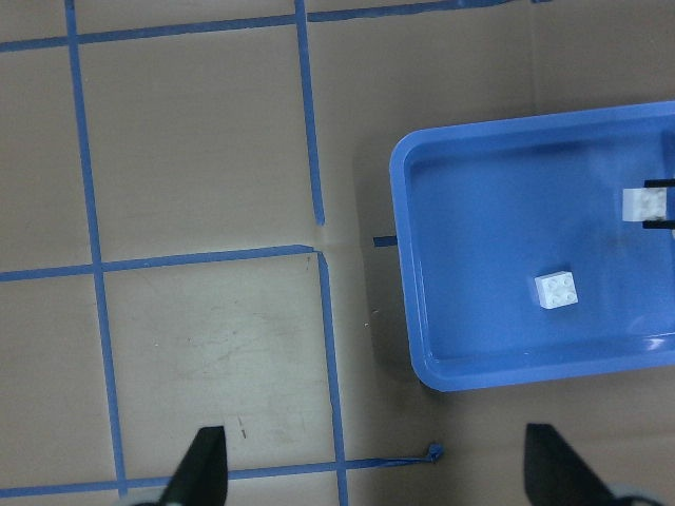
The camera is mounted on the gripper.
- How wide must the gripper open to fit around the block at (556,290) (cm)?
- roughly 3.8 cm
